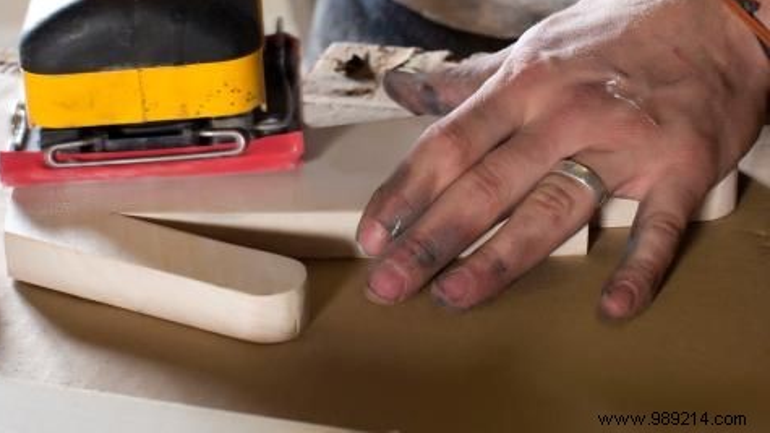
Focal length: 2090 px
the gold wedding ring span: 2 cm
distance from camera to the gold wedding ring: 70 cm
